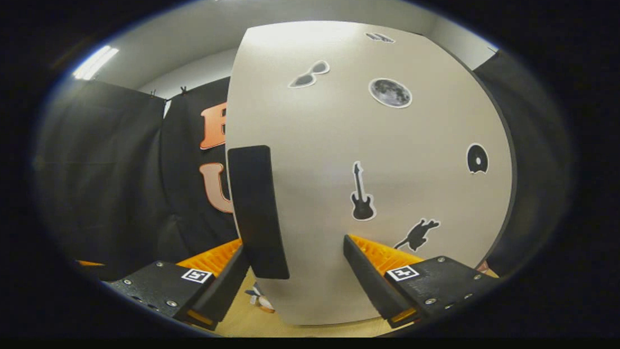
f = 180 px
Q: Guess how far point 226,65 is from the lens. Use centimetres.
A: The depth is 158.6 cm.
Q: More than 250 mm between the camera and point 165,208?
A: yes
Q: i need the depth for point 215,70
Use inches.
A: 61.2 in.
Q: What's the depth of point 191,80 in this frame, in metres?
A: Somewhere near 1.483 m.
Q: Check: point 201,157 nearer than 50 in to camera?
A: yes
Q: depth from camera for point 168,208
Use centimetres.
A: Roughly 60.9 cm.
